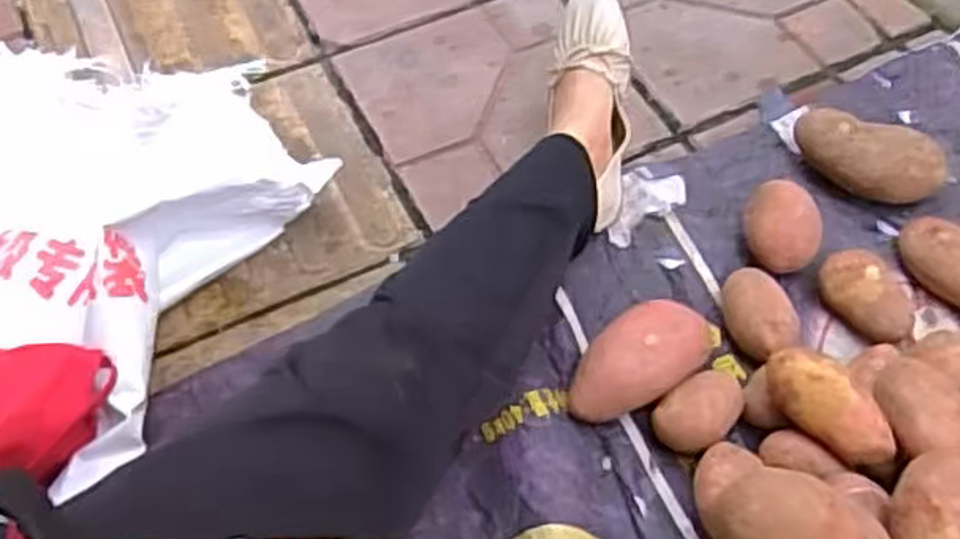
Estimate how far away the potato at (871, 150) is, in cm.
99.6
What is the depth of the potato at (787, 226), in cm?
95.0
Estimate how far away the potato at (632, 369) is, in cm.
86.0
